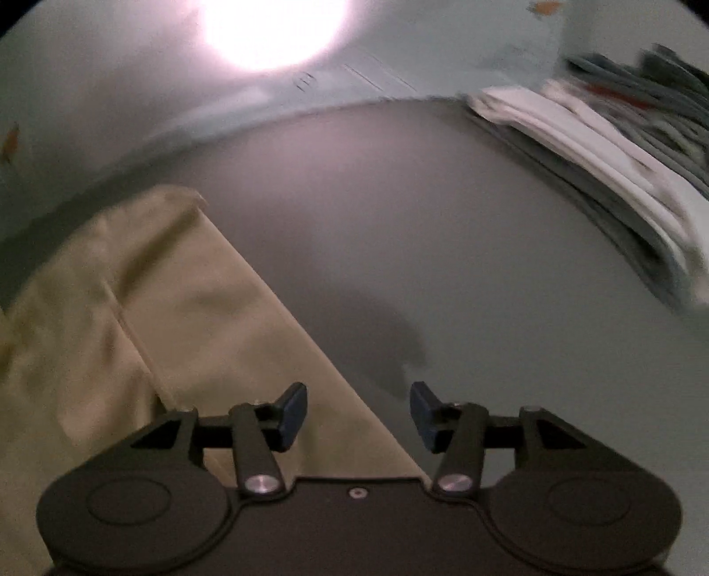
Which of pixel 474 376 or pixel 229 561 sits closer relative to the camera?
pixel 229 561

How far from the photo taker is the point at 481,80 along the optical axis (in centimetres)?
42.3

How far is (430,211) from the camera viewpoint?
0.33m

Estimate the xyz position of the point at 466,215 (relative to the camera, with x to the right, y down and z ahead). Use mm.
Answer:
(110, -92, 330)

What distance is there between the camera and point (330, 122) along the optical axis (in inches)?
16.88

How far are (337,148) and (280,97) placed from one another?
0.356 ft

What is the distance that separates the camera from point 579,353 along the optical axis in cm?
23.0

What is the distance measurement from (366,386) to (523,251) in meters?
0.21

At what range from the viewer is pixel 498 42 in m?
0.37

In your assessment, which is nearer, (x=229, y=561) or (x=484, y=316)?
(x=229, y=561)

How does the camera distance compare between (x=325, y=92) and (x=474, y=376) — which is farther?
(x=325, y=92)

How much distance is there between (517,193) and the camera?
358mm

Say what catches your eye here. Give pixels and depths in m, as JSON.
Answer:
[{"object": "bright glare", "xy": [270, 26], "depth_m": 0.274}, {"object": "table", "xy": [443, 221], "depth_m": 0.324}]

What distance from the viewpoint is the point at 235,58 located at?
290mm

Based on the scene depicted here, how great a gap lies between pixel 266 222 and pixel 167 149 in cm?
19.8

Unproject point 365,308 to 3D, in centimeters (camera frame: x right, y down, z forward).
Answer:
(0.1, 0.6, 26.1)

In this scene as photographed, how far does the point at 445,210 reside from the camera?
335 millimetres

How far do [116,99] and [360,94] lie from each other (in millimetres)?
332
